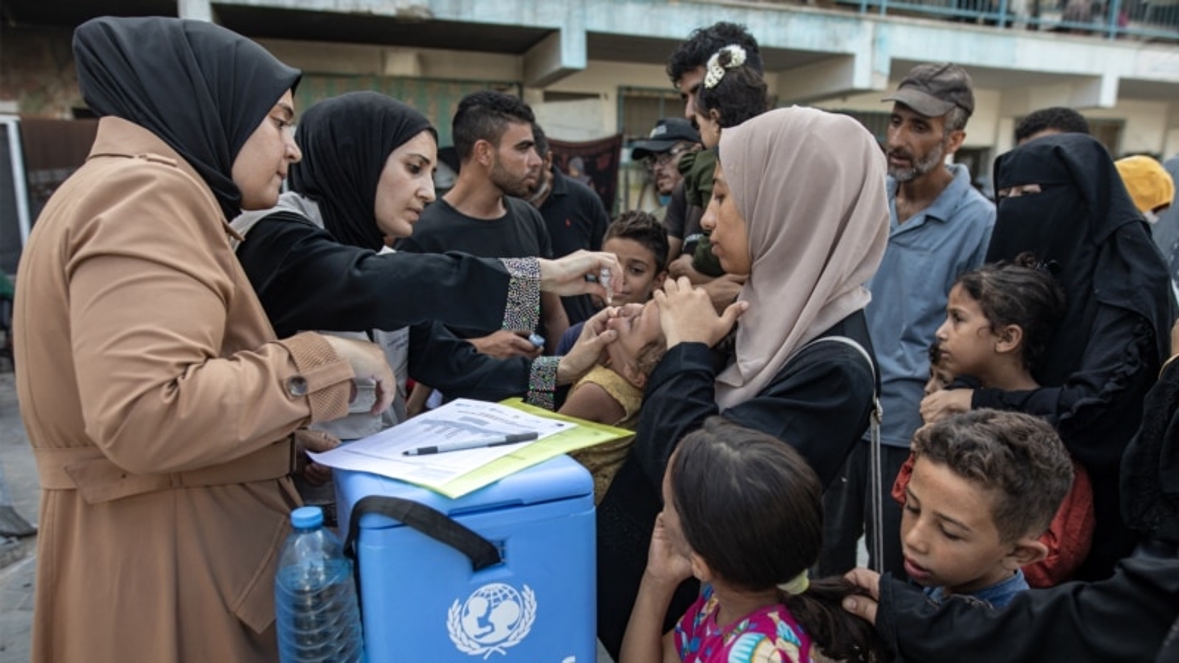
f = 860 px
Question: So how long's the white paper at (435, 433) (centimeters)? No need to be exact. Leave out the unit.
Answer: 30

Question: Any idea how wide the black pen is (centimeters)? No need to be exact. Leave out the unit.
Answer: 1

Question: i need the depth for the man wearing cap at (910, 293)
Give it in centimeters. No need to be exact. Leave out the unit.
Answer: 167

Question: What is the longest dimension of the black pen (centimeters)? No need to be exact. Leave out the unit.
Answer: 15

